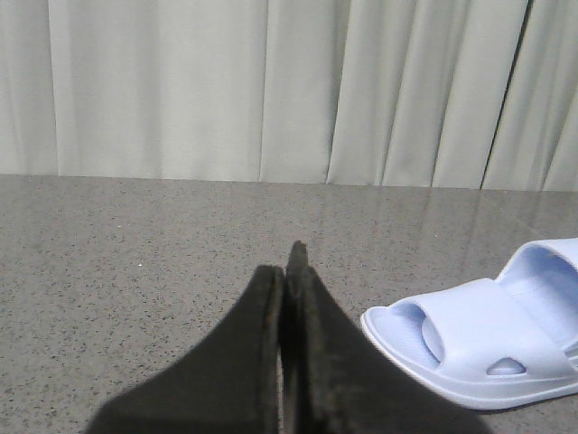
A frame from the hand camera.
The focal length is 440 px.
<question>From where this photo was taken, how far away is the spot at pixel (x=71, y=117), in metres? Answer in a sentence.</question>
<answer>Looking through the camera, the spot at pixel (x=71, y=117) is about 0.677 m away.</answer>
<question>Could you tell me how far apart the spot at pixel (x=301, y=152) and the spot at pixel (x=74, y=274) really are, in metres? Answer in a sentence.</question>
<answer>The Euclidean distance from the spot at pixel (x=301, y=152) to the spot at pixel (x=74, y=274) measures 0.404 m.</answer>
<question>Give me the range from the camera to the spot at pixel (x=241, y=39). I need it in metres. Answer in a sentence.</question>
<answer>The spot at pixel (x=241, y=39) lies at roughly 0.663 m from the camera.</answer>
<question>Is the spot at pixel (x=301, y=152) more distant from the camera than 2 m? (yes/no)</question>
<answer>No</answer>
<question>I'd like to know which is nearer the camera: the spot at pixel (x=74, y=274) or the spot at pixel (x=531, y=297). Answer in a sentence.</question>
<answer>Looking at the spot at pixel (x=74, y=274) and the spot at pixel (x=531, y=297), what sits nearer the lens is the spot at pixel (x=531, y=297).</answer>
